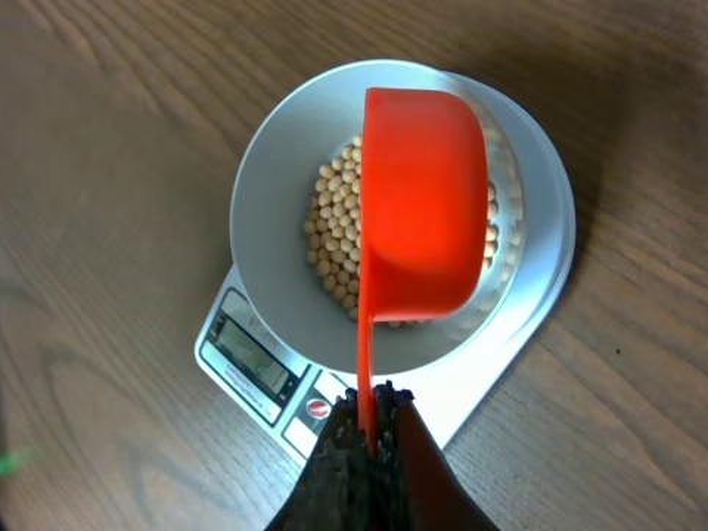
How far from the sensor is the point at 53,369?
0.38 m

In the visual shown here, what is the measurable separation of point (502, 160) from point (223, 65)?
21.8 centimetres

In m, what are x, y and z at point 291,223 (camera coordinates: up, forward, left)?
(0.020, 0.226, 0.029)

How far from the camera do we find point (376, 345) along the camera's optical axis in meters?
0.20

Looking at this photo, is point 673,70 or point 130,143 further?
point 130,143

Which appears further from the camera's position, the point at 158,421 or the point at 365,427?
the point at 158,421

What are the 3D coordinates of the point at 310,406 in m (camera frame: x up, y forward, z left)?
(-0.078, 0.265, 0.024)

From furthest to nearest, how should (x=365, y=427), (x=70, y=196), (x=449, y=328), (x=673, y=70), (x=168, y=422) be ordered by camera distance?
(x=70, y=196) → (x=168, y=422) → (x=673, y=70) → (x=449, y=328) → (x=365, y=427)

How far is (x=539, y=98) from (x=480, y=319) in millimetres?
129

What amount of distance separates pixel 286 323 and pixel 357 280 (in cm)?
4.1

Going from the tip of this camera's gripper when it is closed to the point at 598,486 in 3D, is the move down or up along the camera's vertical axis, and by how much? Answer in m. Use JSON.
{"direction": "down", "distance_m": 0.071}

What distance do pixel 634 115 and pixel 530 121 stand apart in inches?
2.12

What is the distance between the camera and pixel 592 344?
0.23m

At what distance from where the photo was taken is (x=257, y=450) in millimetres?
302

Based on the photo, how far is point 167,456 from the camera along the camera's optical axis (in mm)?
331

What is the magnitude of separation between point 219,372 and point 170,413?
6.7 centimetres

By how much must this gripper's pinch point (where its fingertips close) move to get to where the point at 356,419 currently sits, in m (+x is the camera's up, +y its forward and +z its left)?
(0.007, -0.009, 0.001)

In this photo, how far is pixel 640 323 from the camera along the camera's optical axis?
216 mm

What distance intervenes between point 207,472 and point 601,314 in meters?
0.26

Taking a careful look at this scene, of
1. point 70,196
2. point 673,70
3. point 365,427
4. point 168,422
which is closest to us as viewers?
point 365,427

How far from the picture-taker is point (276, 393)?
275mm

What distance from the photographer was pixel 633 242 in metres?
0.22

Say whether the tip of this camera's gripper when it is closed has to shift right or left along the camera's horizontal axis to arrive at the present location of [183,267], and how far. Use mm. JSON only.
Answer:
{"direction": "left", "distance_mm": 115}

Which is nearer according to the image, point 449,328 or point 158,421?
point 449,328

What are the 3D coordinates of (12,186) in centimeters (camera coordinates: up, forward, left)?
(6.5, 39.3, 28.0)

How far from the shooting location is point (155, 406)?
1.096 ft

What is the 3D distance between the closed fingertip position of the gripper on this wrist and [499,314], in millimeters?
127
